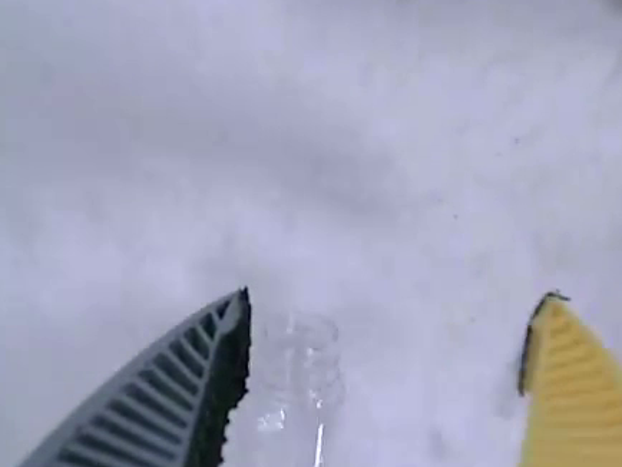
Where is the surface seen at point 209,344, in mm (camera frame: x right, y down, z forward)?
(-17, 19, 109)

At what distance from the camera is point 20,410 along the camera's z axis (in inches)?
7.09

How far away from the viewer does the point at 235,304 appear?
121 millimetres

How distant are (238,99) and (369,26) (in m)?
0.034

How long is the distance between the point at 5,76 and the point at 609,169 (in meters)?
0.144

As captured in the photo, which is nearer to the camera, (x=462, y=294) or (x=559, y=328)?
(x=559, y=328)

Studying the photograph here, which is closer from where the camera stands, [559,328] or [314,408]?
[559,328]

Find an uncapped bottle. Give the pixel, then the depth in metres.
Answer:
[297,361], 0.176 metres

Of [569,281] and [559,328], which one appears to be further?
[569,281]

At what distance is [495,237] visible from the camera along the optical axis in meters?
0.163

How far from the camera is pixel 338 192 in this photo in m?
0.158

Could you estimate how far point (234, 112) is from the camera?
151 mm

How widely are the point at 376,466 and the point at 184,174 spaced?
0.100 meters

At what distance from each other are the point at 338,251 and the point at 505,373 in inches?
2.28

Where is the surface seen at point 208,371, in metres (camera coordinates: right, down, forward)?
(-0.016, 0.022, 0.104)

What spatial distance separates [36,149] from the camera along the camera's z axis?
0.153m

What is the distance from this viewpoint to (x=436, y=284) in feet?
0.550

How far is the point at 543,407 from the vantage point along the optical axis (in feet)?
0.316
